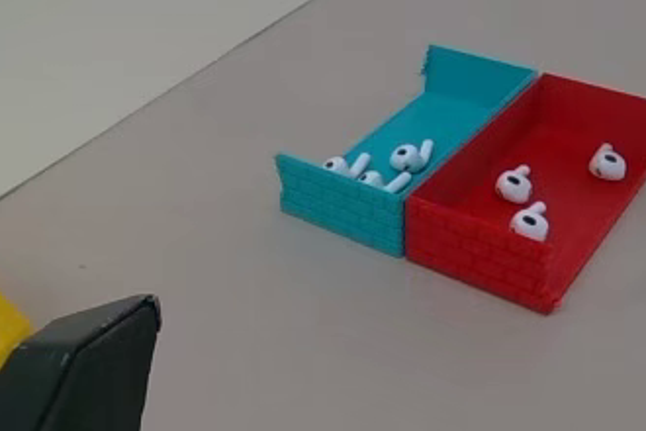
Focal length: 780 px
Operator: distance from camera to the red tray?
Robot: 0.423 metres.
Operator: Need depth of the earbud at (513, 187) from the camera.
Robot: 0.375 metres.
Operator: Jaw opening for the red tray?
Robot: 0.080 metres.
